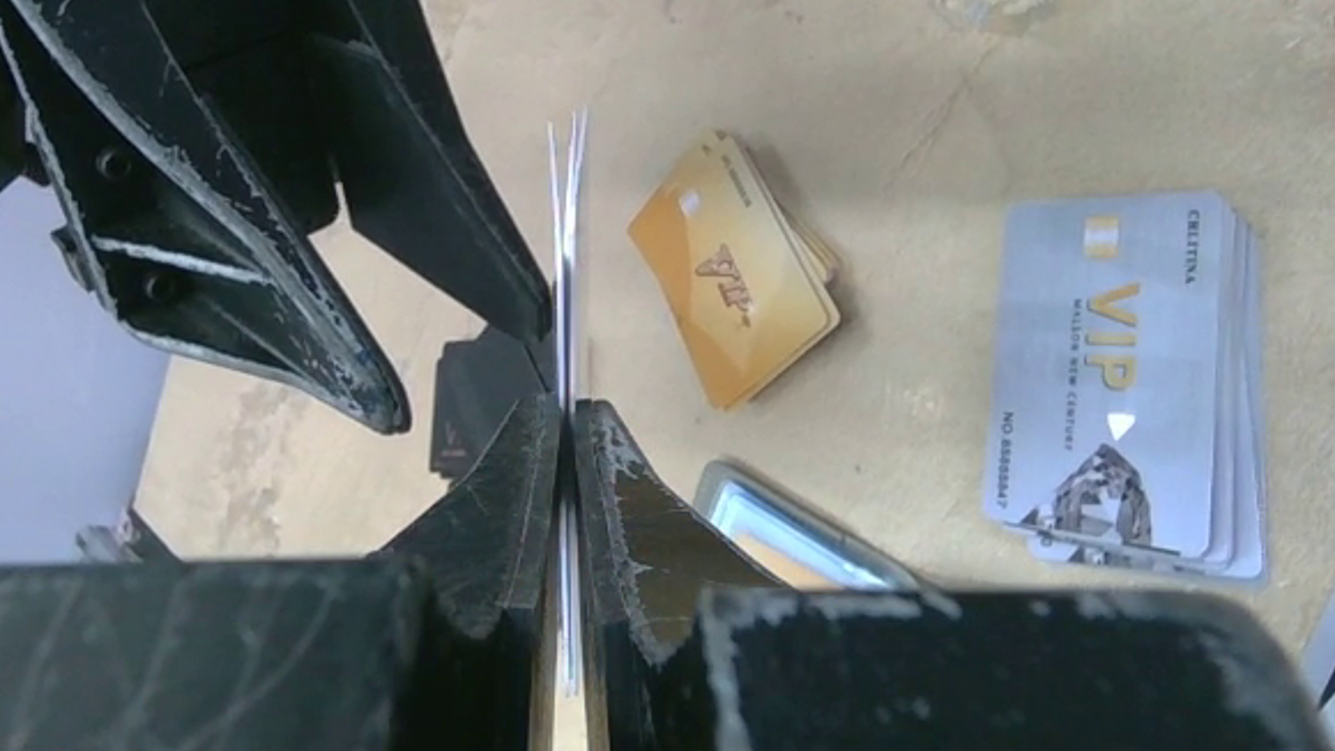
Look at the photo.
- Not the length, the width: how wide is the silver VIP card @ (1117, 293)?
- 52 mm
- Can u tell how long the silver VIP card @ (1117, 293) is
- 86 mm
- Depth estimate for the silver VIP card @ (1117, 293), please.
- 249 mm
